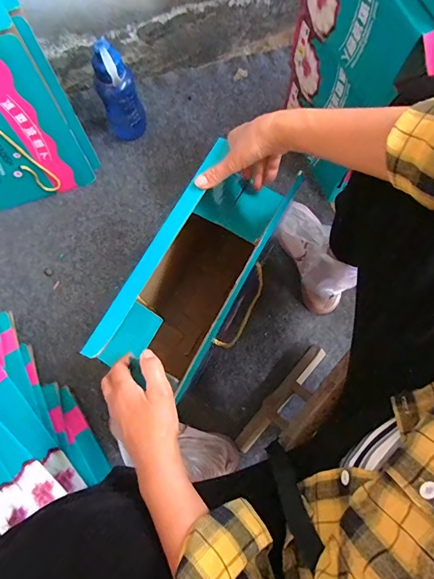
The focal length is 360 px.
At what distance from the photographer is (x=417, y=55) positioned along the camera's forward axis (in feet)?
1.40

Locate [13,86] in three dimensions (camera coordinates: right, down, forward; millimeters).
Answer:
(-348, -348, 623)

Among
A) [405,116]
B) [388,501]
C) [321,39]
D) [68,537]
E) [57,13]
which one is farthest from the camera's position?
[57,13]

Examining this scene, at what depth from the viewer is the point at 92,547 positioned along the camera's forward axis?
363 mm

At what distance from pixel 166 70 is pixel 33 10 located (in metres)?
0.32

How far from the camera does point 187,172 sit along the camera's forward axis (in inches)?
33.64

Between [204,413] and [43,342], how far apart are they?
1.191 feet

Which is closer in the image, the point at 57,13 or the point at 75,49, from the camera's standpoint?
the point at 57,13

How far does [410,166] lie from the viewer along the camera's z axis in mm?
304

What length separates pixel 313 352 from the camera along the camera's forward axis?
2.442 ft

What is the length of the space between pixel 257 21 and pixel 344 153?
28.54 inches

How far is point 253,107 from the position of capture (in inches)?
35.03

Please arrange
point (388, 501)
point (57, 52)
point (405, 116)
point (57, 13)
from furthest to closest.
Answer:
point (57, 52) > point (57, 13) > point (405, 116) > point (388, 501)

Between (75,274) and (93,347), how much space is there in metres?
0.42

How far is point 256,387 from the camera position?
0.74 m

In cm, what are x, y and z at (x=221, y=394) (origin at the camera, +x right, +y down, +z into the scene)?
(1.0, 20.9, 72.9)

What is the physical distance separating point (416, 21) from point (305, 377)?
1.874 ft

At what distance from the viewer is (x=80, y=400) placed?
2.389ft

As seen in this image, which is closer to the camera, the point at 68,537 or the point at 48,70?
the point at 68,537

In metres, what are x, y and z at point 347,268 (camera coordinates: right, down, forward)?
(0.211, -0.034, 0.591)

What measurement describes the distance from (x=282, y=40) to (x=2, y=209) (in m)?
0.80

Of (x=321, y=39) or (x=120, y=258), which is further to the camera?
(x=120, y=258)

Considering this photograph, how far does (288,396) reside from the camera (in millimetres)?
724
